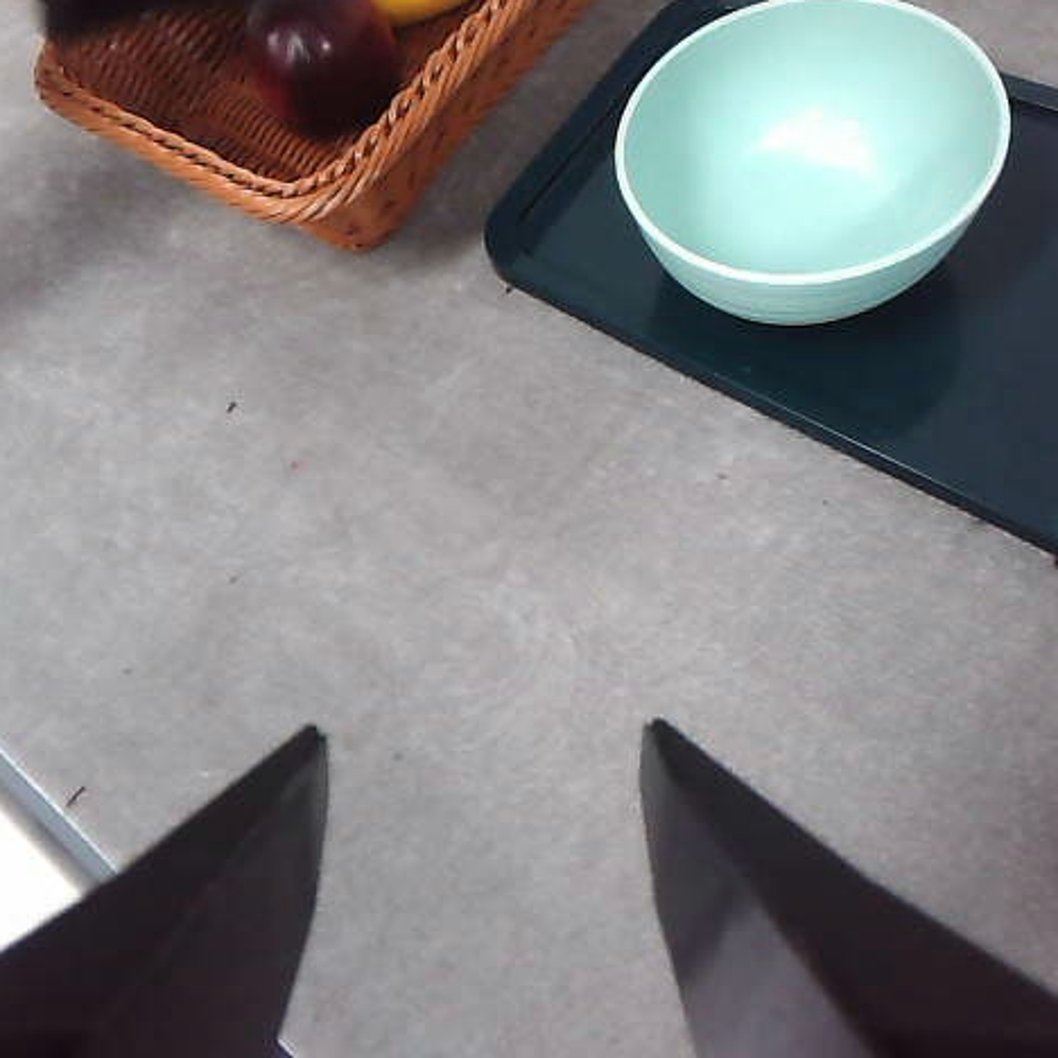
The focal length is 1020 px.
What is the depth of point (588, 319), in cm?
38.6
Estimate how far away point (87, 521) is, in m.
0.41
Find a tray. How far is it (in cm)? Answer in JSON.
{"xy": [1016, 385], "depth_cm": 33.3}
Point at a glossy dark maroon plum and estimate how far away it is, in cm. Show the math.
Pixel: (317, 39)
Endpoints: (254, 71), (390, 29)
Apparent span = √((390 − 254)² + (71 − 29)²) = 142 px
Actual span ≈ 5.9 cm
Depth = focal length × actual span / apparent span = 1020 × 5.9 / 142 = 42.4 cm
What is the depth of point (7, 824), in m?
0.36
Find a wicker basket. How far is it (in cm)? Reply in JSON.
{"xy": [157, 84], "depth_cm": 47.4}
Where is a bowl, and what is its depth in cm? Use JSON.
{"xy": [810, 152], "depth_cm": 38.1}
